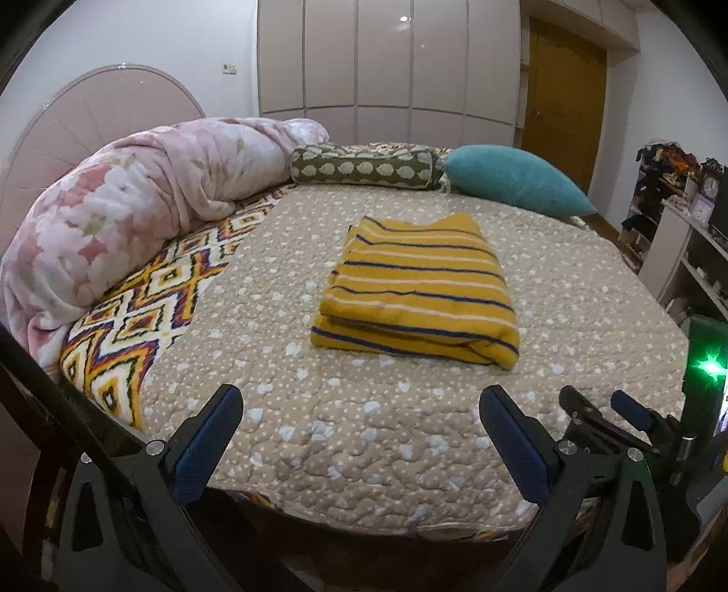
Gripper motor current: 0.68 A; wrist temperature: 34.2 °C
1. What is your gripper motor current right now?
My gripper motor current is 0.68 A.
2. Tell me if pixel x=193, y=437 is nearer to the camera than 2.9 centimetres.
Nope
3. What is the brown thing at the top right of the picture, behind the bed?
It is a brown door.
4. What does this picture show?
It shows a bed with a folded striped cloth, a bunched-up blanket and pillows on it, seen from above some dark gripper fingers.
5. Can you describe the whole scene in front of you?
I'm looking at a bed in a bedroom, covered with a beige quilt, with a folded yellow striped cloth lying on it. A bunched-up pink floral blanket is on the left, and a green patterned bolster and a teal pillow are at the far side. Behind the bed are tall pale panels and a brown door, with cluttered shelves on the right and dark gripper parts along the bottom.
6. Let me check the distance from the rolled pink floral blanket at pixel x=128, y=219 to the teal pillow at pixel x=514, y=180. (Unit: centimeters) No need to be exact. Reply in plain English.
Between the rolled pink floral blanket at pixel x=128, y=219 and the teal pillow at pixel x=514, y=180, the distance is 83 centimetres.
